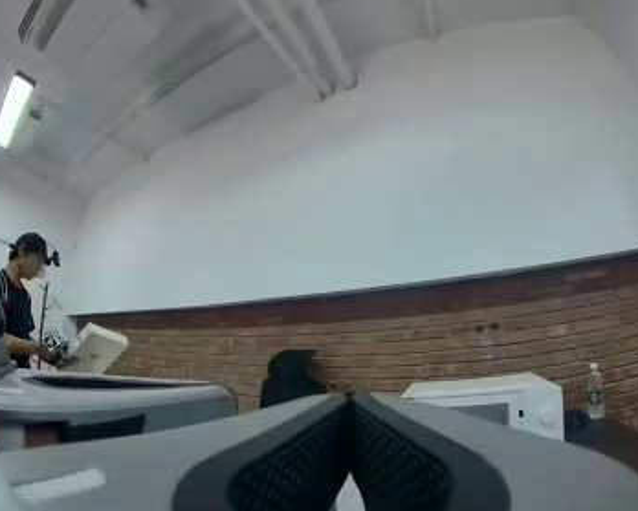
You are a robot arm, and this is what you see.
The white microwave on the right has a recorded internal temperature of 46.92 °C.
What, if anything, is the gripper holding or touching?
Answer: The gripper does not appear to be holding anything.
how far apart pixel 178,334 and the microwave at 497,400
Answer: About 212 cm, straight-line.
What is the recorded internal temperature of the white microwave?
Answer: The recorded internal temperature of the white microwave is 46.92 °C.
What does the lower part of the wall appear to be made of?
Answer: The lower part of the wall appears to be made of brick.
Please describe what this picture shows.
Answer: The picture shows a tilted, upward view of a room with a large white wall area above brickwork, a person in a dark cap on the left, a white microwave and a clear bottle on the right, and gripper fingers in the foreground.
